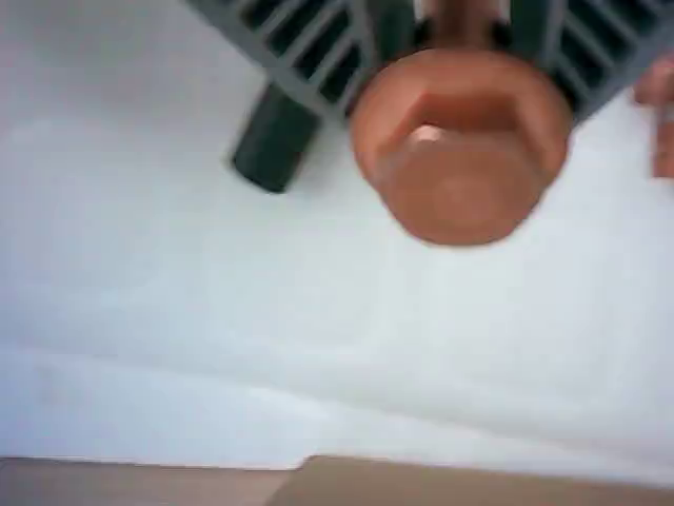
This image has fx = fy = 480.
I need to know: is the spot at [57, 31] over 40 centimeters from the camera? no
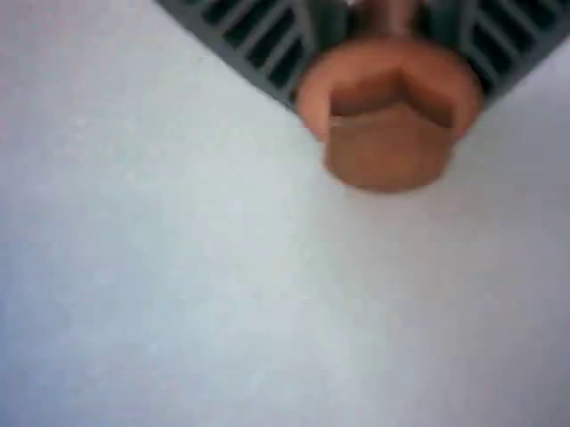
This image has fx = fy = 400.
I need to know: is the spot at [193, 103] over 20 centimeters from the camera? no
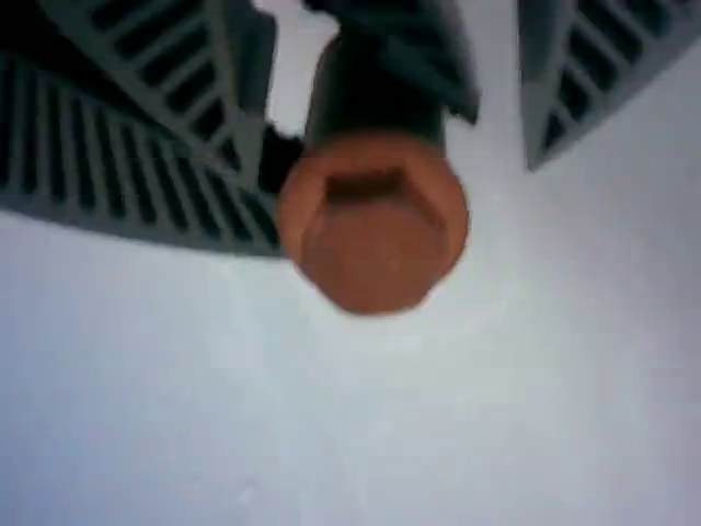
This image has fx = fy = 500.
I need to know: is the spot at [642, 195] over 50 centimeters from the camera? no
